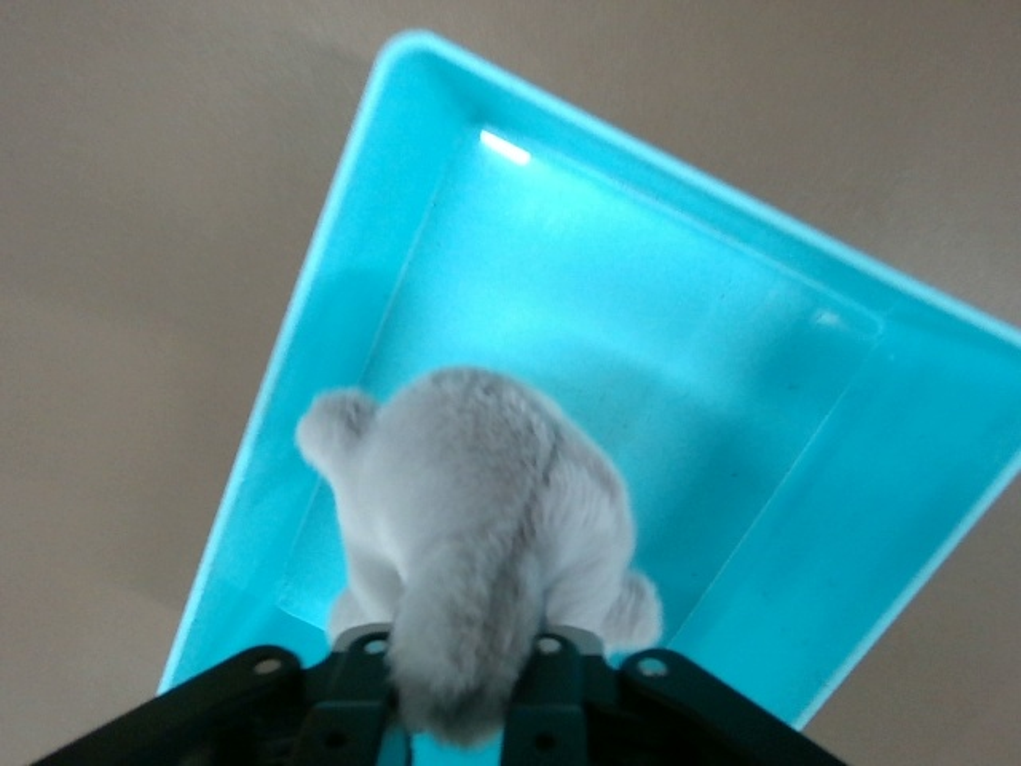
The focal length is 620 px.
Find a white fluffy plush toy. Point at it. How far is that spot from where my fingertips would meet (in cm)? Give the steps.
Where the fingertips would meet: pixel (476, 623), depth ≈ 16.4 cm
White fluffy plush toy: pixel (487, 527), depth ≈ 14.8 cm
Ahead = object depth − fingertip depth = 14.8 − 16.4 = -1.6 cm
Right of the fingertips ≈ 0.4 cm
Down from the fingertips ≈ -2.9 cm
Distance = √(ahead² + right² + down²) = √((-1.6)² + 0.4² + (-2.9)²) = 3.3 cm
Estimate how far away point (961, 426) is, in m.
0.229
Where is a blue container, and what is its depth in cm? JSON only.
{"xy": [806, 415], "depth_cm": 30.8}
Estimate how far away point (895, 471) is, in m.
0.250
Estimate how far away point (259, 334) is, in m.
0.320
